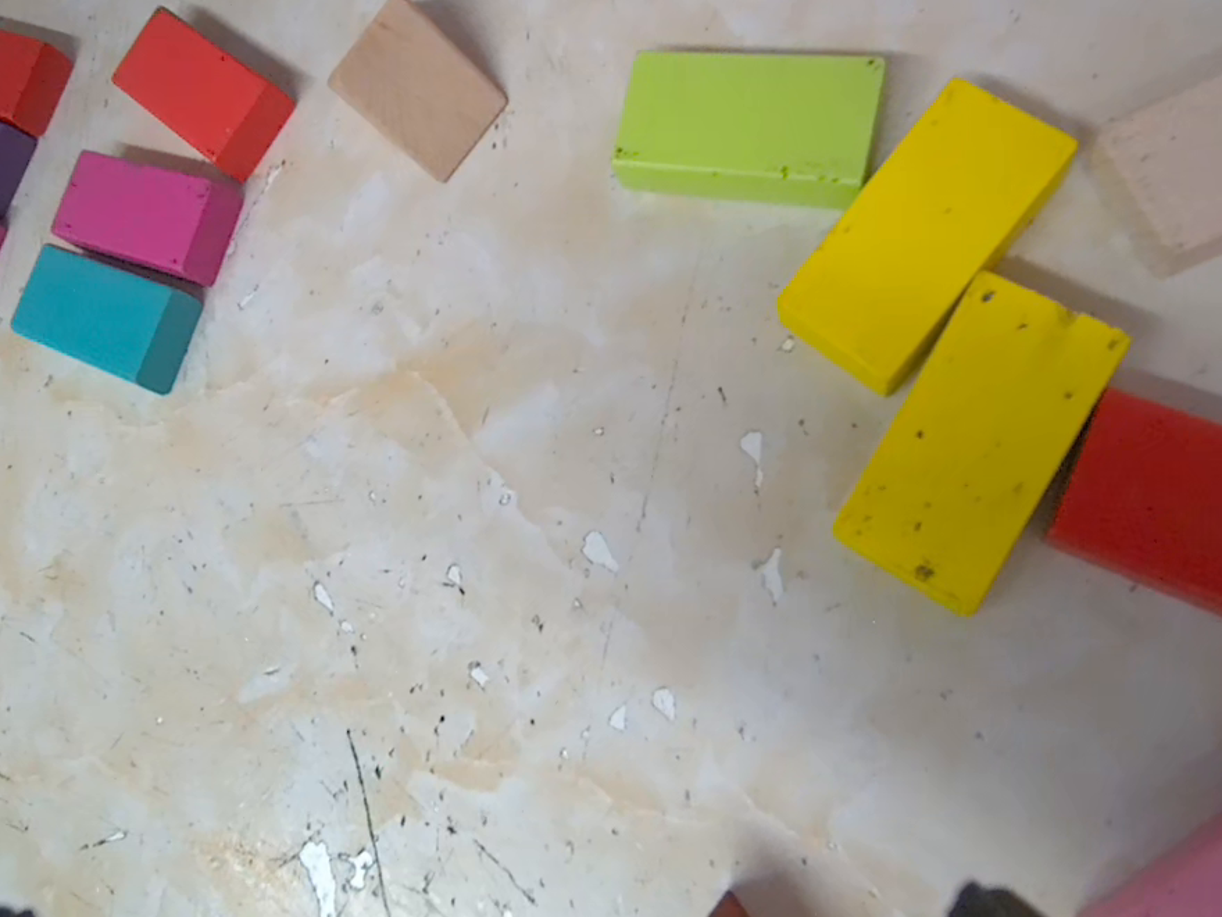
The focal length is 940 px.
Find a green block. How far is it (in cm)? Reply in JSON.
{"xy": [749, 128], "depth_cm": 22.2}
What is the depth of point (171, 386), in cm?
29.2
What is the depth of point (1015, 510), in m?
0.18
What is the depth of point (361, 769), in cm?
24.0
